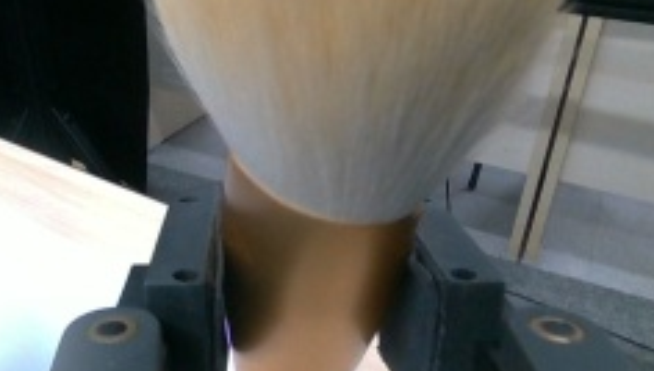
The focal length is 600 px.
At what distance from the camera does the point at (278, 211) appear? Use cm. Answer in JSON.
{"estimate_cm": 7.7}
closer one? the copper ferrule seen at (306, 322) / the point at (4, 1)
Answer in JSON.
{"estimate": "copper ferrule seen at (306, 322)"}
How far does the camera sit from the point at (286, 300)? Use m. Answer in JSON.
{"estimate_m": 0.085}
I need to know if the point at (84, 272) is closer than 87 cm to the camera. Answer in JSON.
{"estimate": true}
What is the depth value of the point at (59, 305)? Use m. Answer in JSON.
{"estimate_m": 0.363}
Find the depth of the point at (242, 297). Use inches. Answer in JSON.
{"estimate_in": 3.5}
